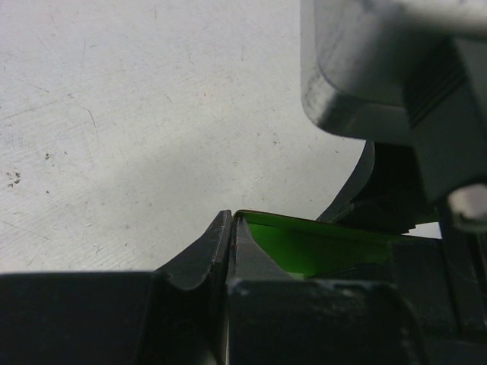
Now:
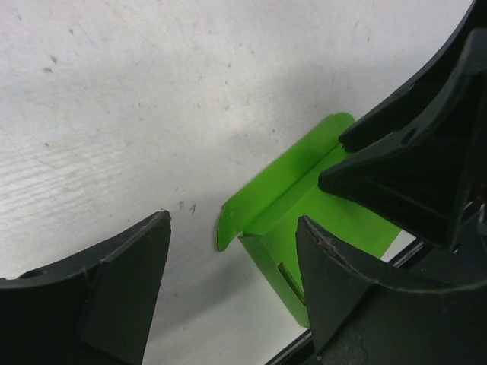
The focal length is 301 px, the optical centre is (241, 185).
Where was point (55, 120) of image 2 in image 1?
out of view
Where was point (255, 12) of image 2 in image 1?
[147, 166]
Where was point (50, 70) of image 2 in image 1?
out of view
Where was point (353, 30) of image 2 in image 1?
[256, 140]
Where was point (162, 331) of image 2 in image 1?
out of view
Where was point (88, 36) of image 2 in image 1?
out of view
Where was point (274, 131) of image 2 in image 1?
hidden
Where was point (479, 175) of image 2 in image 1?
moved
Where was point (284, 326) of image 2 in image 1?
out of view
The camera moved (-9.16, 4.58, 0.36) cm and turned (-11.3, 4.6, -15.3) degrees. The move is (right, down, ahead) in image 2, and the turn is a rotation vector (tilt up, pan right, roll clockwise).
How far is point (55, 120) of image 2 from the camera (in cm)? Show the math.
Match in image 1: out of view, so can't triangulate
Depth by eye: about 15.4 cm
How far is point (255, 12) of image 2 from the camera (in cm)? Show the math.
Match in image 1: (147, 166)
Lens distortion: small
Corrected for the turn = (147, 166) rotated by (11.3, -4.6, 15.3) degrees = (133, 74)
Shift in x = 133 - 255 = -122 px
Pixels from centre = 133 - 241 = -108 px
Depth = (focal length * move right - pixels from centre * move ahead) / shift = (301 * (-9.16) - (-108) * 0.36) / (-122) = (-2757.16 - (-38.88)) / (-122) = -2718.28 / (-122) = 22.3 cm
